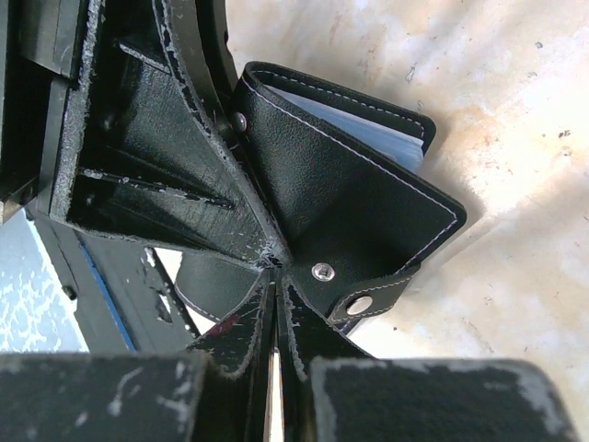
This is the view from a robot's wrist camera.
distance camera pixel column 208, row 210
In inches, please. 5.2 inches
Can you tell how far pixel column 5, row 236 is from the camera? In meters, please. 0.380 meters
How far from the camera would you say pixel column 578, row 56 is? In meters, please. 0.118 meters
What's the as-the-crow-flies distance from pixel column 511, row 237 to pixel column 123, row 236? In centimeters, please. 13.0 centimeters
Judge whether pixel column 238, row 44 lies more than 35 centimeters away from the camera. no
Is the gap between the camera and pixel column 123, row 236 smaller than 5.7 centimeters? no
